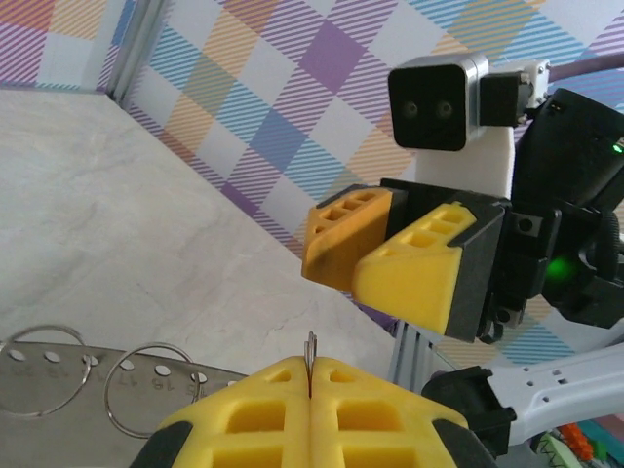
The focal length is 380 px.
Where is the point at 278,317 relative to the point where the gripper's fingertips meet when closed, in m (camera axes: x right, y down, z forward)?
(-0.040, 0.078, 0.438)

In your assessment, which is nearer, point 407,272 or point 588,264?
point 407,272

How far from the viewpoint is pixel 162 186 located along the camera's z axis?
604 millimetres

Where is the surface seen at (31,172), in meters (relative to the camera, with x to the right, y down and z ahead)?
(-0.335, -0.077, 0.462)

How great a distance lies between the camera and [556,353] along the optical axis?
2.175ft

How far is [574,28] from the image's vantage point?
0.54 meters

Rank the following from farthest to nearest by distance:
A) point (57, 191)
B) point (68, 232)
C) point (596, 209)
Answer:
point (57, 191) > point (68, 232) > point (596, 209)

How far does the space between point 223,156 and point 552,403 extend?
2.158 ft

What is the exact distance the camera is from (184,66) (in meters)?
0.74

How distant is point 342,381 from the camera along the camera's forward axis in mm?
78

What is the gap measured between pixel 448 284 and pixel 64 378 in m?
0.33

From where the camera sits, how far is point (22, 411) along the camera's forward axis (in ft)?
0.95

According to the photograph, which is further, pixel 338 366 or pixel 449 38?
pixel 449 38

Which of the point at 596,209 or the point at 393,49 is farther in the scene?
the point at 393,49

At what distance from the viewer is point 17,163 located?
46.0cm

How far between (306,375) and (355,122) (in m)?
0.64

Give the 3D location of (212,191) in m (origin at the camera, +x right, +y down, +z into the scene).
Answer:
(-0.169, -0.078, 0.686)

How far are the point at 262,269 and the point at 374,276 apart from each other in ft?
1.55

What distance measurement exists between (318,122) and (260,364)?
1.440 ft

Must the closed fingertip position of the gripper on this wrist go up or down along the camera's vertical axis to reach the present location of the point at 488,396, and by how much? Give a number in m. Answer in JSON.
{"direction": "down", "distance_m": 0.128}

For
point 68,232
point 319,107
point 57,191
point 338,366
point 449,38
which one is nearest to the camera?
point 338,366

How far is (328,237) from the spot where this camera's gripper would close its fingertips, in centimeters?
7.5

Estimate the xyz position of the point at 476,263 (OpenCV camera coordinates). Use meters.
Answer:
(0.064, 0.011, 0.145)

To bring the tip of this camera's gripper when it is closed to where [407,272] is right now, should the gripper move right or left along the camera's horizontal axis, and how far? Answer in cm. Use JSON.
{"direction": "right", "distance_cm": 3.4}

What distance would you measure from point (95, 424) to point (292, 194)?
20.37 inches

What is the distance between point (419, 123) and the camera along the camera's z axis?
19.1cm

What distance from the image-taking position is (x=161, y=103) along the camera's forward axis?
0.78m
